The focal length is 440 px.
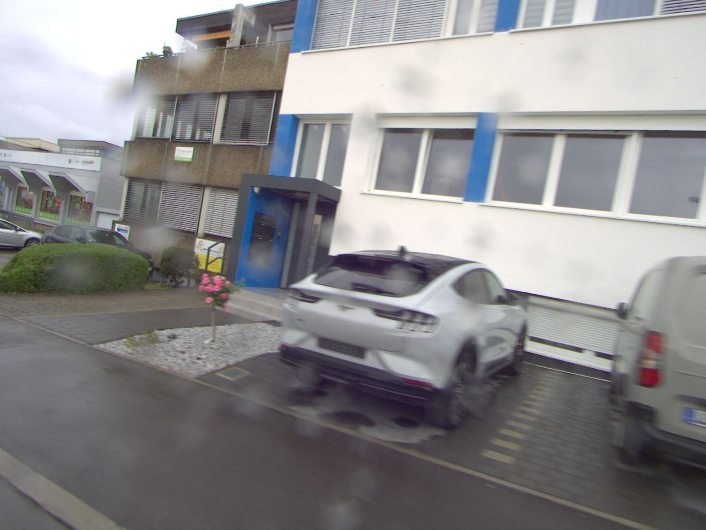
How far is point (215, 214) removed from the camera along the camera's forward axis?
50.8 feet

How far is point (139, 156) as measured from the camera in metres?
17.8

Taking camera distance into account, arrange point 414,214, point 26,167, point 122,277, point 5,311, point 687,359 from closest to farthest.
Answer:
point 687,359
point 5,311
point 414,214
point 122,277
point 26,167

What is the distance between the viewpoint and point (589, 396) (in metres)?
7.38

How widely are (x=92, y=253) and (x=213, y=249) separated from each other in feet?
17.2

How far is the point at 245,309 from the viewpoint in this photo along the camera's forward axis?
9.53 meters

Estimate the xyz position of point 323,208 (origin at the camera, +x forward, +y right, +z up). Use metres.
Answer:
(10.92, -0.74, 1.35)

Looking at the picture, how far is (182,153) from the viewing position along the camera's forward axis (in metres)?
16.4

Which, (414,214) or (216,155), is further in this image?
(216,155)

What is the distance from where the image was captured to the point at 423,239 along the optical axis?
8.98m

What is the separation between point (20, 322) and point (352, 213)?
6.27 meters

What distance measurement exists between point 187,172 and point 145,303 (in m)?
8.17

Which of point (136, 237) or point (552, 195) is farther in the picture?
point (136, 237)

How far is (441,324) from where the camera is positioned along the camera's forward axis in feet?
11.9

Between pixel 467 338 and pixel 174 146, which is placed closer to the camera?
pixel 467 338

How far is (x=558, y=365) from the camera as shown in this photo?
7.52m

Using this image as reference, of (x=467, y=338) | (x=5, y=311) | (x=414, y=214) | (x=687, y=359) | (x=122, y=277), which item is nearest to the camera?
(x=687, y=359)

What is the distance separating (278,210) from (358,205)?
232 centimetres

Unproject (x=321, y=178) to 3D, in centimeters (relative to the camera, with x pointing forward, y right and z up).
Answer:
(1081, -77, 205)

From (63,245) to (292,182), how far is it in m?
6.03

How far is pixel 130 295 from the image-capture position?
10322 mm

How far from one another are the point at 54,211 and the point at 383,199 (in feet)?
98.2

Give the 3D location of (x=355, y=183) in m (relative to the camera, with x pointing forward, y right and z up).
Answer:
(9.89, 0.07, 1.76)
